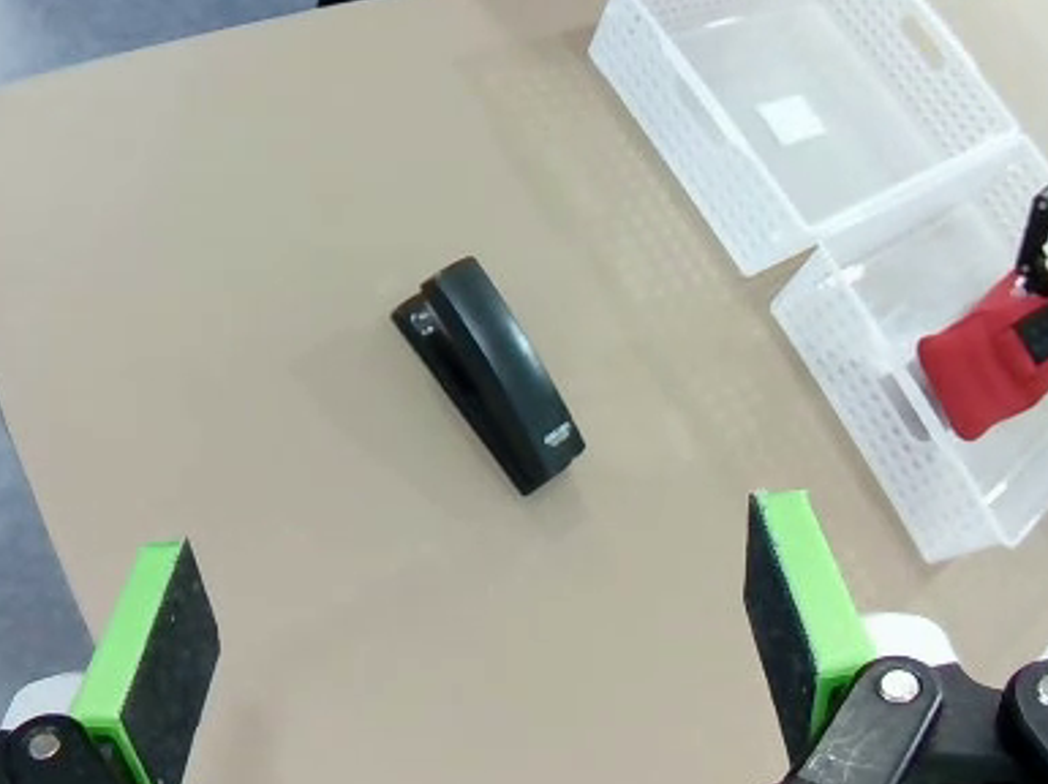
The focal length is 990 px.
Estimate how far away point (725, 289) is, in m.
0.59
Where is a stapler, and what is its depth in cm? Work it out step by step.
Pixel: (491, 374)
Edges: (428, 282), (565, 468)
Apparent size = √((565 − 428)² + (468 − 282)²) = 231 px
Actual size ≈ 11.2 cm
Depth = focal length × actual size ÷ apparent size = 990 × 11.2 ÷ 231 = 48.0 cm
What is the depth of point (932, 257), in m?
0.66
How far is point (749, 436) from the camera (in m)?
0.54
